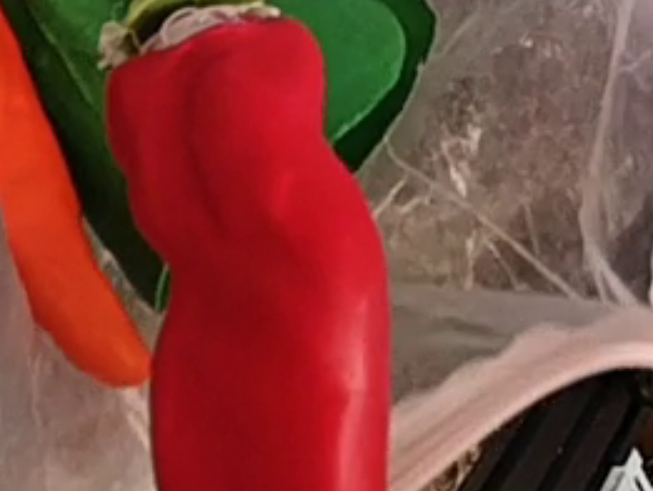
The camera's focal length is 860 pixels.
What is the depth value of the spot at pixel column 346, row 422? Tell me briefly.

0.076 m.

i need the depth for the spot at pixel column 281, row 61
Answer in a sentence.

I'd say 0.087 m.

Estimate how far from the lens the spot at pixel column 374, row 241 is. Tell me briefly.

Roughly 0.083 m from the viewpoint.

